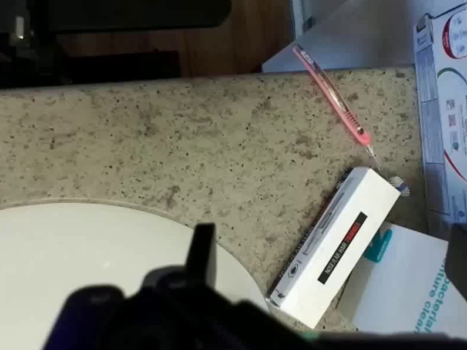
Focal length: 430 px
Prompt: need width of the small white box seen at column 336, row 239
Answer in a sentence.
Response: For the small white box seen at column 336, row 239, the width is 2.2 inches.

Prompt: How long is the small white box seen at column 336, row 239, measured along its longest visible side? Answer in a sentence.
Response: A ruler laid along the small white box seen at column 336, row 239 would read about 6.3 inches.

